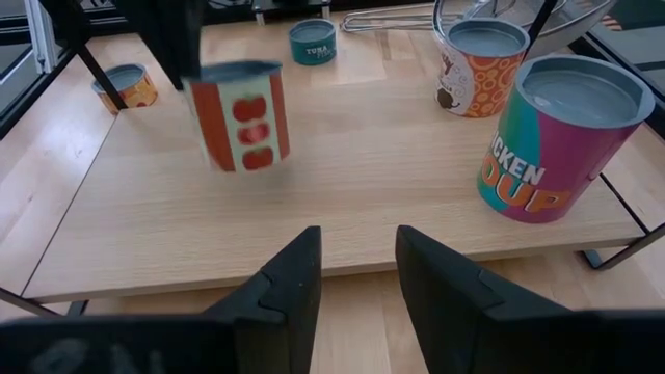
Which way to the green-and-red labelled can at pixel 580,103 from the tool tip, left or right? right
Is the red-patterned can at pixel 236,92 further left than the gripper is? yes
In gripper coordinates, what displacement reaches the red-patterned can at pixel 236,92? 6.7 cm left; 3.9 cm up; 10.7 cm forward
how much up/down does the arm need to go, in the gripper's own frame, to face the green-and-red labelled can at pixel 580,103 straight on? 3.5 cm up
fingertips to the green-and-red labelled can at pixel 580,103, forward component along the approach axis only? 9.3 cm
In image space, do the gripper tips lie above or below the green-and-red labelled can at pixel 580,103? below
